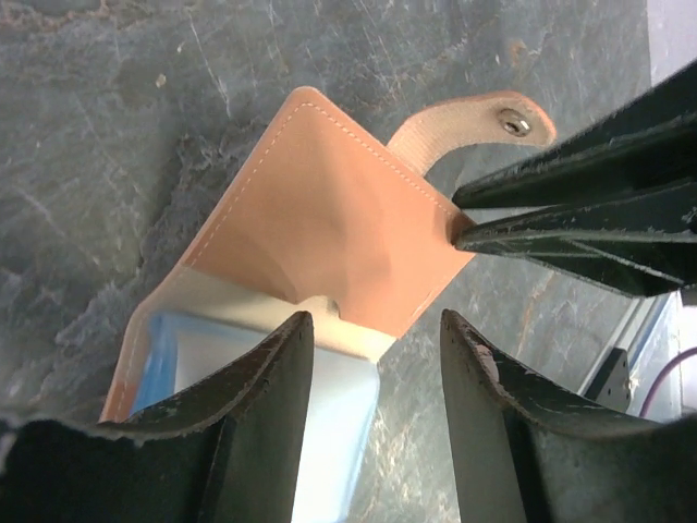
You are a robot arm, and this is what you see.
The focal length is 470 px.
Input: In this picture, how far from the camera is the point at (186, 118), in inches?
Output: Maybe 5.7 inches.
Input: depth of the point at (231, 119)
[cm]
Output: The camera is 15.5 centimetres from the point at (231, 119).
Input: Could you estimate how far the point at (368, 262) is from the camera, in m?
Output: Close to 0.165 metres.
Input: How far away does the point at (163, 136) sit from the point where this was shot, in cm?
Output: Its depth is about 14.2 centimetres.
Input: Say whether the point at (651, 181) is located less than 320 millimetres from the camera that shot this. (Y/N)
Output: Y.
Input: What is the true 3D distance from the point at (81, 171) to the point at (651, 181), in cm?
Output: Looks like 17.6 centimetres.
